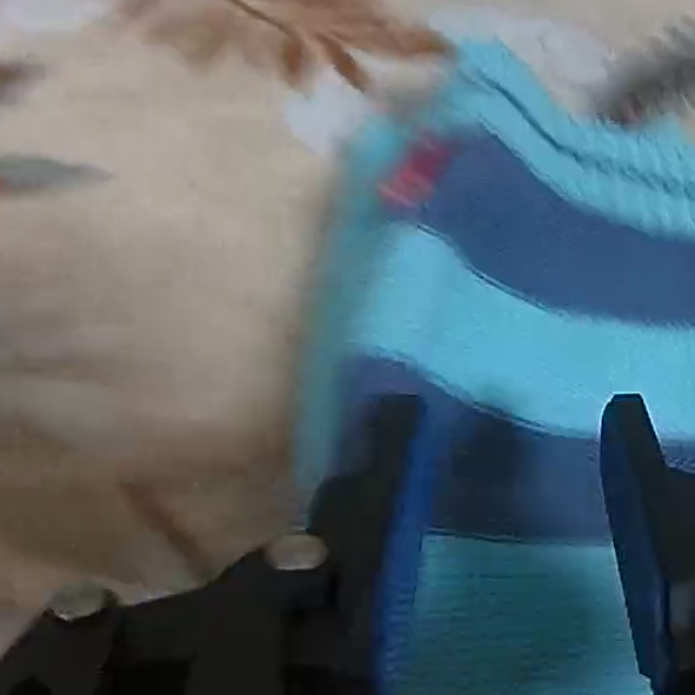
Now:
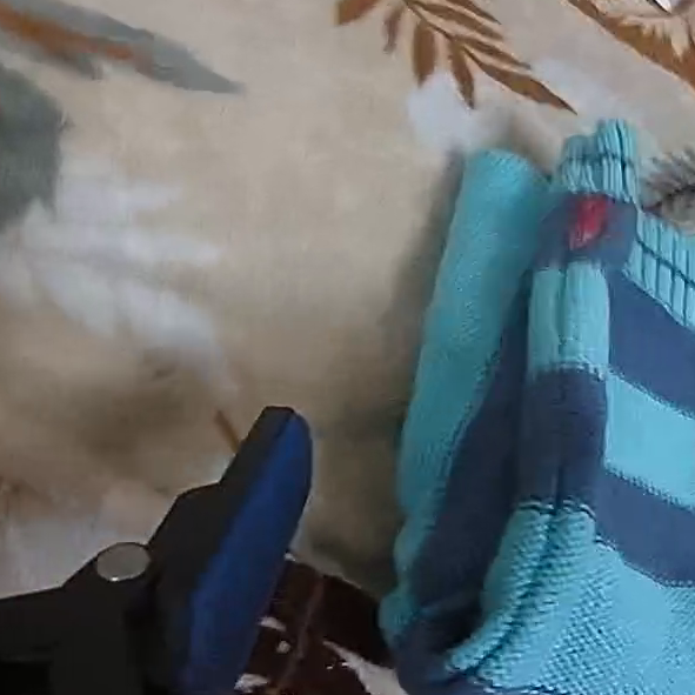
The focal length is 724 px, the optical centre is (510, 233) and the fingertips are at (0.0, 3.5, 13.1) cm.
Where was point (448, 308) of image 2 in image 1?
[336, 307]
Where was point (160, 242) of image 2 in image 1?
[47, 339]
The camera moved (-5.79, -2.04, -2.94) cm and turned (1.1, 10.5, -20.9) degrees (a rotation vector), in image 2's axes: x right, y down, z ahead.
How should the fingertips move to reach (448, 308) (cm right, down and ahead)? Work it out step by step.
Match in image 1: (336, 307)
Lens distortion: small
Without the rotation = (336, 307) rotated by (-1.1, -10.5, 20.9) degrees = (171, 230)
Disparity in x = 171 − 448 = -277 px
Pixels from centre = 171 − 510 = -339 px
Depth = (focal length × move right − pixels from centre × move ahead) ÷ disparity = (724 × (-5.79) − (-339) × (-2.94)) ÷ (-277) = (-4191.96 − 996.66) ÷ (-277) = -5188.62 ÷ (-277) = 18.7 cm
Right of the camera = (x − centre x) × depth ÷ focal length = (448 − 510) × 18.7 ÷ 724 = -1.6 cm
Down from the camera = (y − centre y) × depth ÷ focal length = (308 − 233) × 18.7 ÷ 724 = 1.9 cm
From the fingertips = (right, down, depth) − fingertips = (-1.6, 1.9, 18.7) − (0.0, 3.5, 13.1) = (-1.6, -1.6, 5.6) cm
Between the fingers? no
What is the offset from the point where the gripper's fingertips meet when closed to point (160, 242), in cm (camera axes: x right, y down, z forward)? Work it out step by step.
Match in image 1: (47, 339)
Lens distortion: too large to triangulate
Estimated depth ≈ 15.4 cm
Right of the camera ≈ -8.1 cm
Down from the camera ≈ 0.2 cm
From the fingertips = (right, down, depth) − fingertips = (-8.1, 0.2, 15.4) − (0.0, 3.5, 13.1) = (-8.1, -3.3, 2.3) cm
Between the fingers? no
